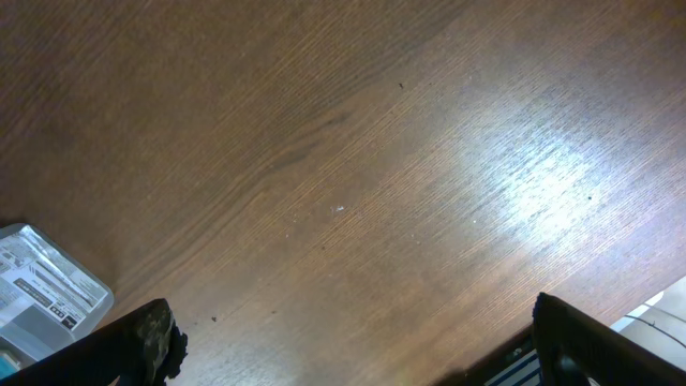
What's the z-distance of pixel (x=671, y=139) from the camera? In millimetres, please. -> 329 mm.
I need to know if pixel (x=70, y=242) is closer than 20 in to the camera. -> Yes.
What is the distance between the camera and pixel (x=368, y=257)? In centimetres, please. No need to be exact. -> 35 cm.
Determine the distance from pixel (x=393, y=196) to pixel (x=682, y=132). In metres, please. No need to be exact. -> 0.28 m.
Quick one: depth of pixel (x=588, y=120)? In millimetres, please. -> 318 mm.
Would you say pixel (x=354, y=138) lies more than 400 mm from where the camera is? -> No.
